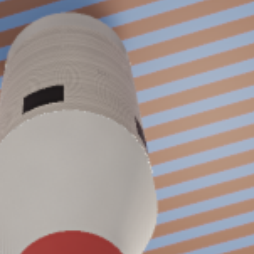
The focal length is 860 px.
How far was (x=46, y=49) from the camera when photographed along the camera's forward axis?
0.962ft

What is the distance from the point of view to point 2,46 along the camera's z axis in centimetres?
33.1

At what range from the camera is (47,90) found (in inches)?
10.28

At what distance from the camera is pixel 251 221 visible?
37.3 centimetres

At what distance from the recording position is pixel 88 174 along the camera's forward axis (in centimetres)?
22.4

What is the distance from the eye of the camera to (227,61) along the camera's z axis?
1.116 feet
